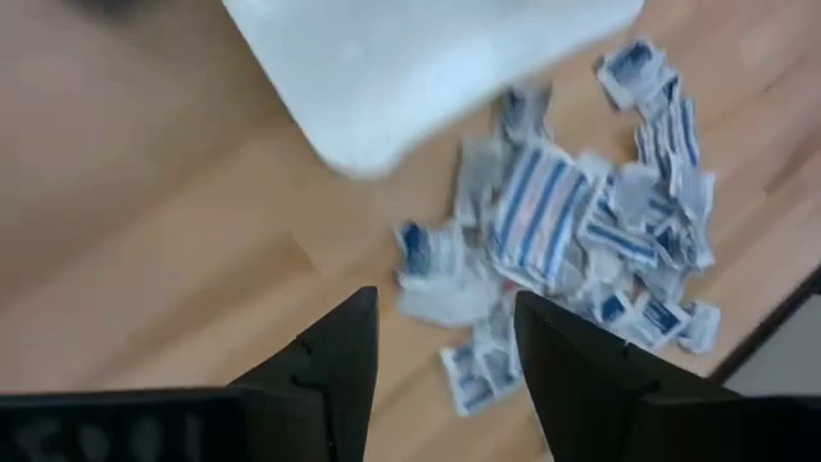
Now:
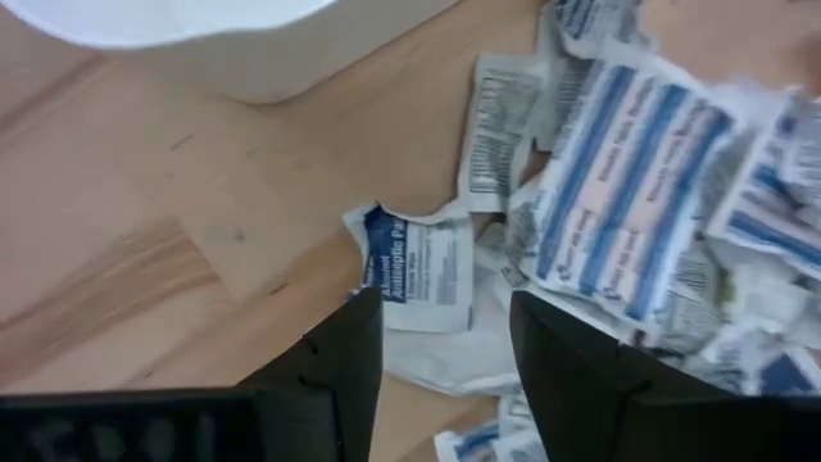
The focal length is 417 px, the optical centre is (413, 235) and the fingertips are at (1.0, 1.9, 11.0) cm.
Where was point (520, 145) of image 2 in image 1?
[485, 189]
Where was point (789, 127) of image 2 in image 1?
[611, 182]
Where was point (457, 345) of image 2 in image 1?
[454, 298]
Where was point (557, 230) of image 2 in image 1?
[506, 234]
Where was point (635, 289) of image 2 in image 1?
[544, 264]
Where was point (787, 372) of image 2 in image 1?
[614, 303]
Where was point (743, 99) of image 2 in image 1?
[591, 166]
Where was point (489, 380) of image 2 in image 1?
[468, 317]
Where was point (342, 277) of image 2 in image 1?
[390, 264]
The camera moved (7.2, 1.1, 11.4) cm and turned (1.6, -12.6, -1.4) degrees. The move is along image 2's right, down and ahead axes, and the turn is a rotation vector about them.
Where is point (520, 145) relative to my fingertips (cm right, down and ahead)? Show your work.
Same point in image 1: (485, 189)
Lens distortion: small
With the camera's turn undone = (485, 189) rotated by (-1.6, 12.6, 1.4) degrees = (586, 201)
Disparity in x = 586 - 520 = 66 px
Pixels from centre = 586 - 413 = 173 px
Depth = (focal length * move right - pixels from centre * move ahead) / disparity = (417 * 7.2 - 173 * 11.4) / 66 = (3002.4 - 1972.2) / 66 = 1030.2 / 66 = 15.6 cm
Right of the camera = (x - centre x) * depth / focal length = (520 - 413) * 15.6 / 417 = 4.0 cm
Down from the camera = (y - centre y) * depth / focal length = (145 - 235) * 15.6 / 417 = -3.4 cm
Offset = (right, down, depth) - fingertips = (4.0, -3.4, 15.6) - (1.0, 1.9, 11.0) = (3.0, -5.3, 4.6) cm
Between the fingers? no
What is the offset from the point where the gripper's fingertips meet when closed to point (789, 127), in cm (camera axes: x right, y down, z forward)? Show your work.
Same point in image 1: (611, 182)
Lens distortion: small
With the camera's turn undone = (611, 182) rotated by (-1.6, 12.6, 1.4) degrees = (739, 194)
Disparity in y = 194 - 127 = 67 px
Pixels from centre = 194 - 235 = -41 px
Depth = (focal length * move down - pixels from centre * move ahead) / disparity = (417 * 1.1 - (-41) * 11.4) / 67 = (458.7 - (-467.4)) / 67 = 926.1 / 67 = 13.8 cm
Right of the camera ~ 12.6 cm
Down from the camera ~ -3.6 cm
Offset = (right, down, depth) - fingertips = (12.6, -3.6, 13.8) - (1.0, 1.9, 11.0) = (11.6, -5.5, 2.8) cm
Between the fingers? no
